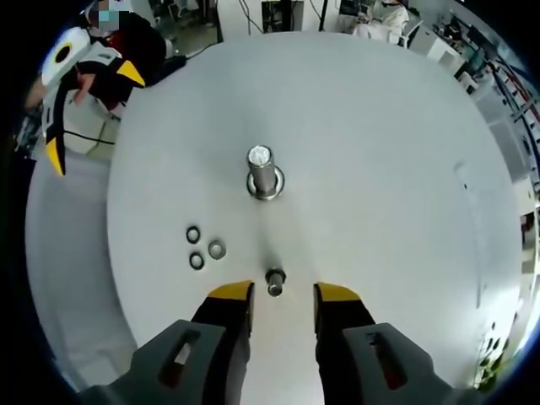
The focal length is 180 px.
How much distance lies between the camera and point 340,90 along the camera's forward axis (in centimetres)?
22.2

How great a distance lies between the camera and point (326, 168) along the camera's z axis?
0.625 ft

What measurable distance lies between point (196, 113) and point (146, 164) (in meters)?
0.102

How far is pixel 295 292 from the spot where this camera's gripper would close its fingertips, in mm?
45

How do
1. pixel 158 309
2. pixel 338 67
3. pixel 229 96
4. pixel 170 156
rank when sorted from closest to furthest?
pixel 158 309 < pixel 170 156 < pixel 229 96 < pixel 338 67

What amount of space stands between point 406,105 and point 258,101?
0.265 metres

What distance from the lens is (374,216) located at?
177 mm

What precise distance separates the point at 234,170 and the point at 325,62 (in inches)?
10.78

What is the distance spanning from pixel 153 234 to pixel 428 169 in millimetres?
384

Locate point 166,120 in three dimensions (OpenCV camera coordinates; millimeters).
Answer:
(-168, -134, 214)

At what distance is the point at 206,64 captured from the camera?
0.813 feet

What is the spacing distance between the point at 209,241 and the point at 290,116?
179mm

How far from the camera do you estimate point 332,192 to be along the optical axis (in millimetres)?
184

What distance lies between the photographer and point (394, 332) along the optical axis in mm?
46

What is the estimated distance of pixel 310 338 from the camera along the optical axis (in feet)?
0.488

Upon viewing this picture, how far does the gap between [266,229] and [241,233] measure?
0.025 meters

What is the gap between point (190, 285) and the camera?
162mm

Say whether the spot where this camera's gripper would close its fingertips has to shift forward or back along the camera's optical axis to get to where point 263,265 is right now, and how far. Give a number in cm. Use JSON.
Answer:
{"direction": "forward", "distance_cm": 4.2}

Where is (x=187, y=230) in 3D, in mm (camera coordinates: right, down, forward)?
(-95, 25, 176)

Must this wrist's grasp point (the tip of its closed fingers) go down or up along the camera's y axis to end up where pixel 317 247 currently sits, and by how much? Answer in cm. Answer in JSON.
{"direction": "up", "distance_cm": 2.2}

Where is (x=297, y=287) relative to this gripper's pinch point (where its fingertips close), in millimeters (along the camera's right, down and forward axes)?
(17, 17, 37)

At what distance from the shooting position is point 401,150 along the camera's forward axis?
19.8 centimetres

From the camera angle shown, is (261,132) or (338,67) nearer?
(261,132)

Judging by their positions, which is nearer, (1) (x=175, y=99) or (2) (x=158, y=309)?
(2) (x=158, y=309)

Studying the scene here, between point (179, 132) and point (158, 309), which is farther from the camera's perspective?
point (179, 132)

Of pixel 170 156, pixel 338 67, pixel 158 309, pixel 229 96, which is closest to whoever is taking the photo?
pixel 158 309

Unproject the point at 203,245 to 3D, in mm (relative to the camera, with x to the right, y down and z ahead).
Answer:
(-75, 40, 172)
